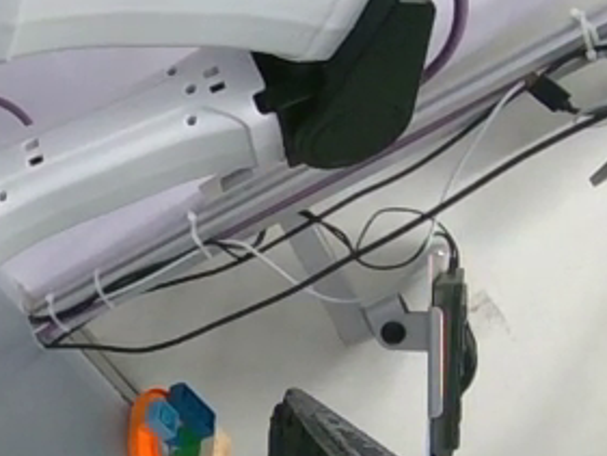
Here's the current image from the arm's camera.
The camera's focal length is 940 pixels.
I'd like to know how much farther the spot at pixel (186,394) is than the spot at pixel (57,312) from where the camera is. Use inches.
Answer:
6
I'd like to know how much farther the spot at pixel (480,361) is than the spot at pixel (247,253) from where the camera is. Use inches.
Answer:
16
I'd like to know how much farther the spot at pixel (173,398) is than the spot at pixel (454,439) from where the camera is. Use inches.
Answer:
12
is the spot at pixel (16,292) closer than 80 inches to the camera
Return a boolean.
Answer:
True
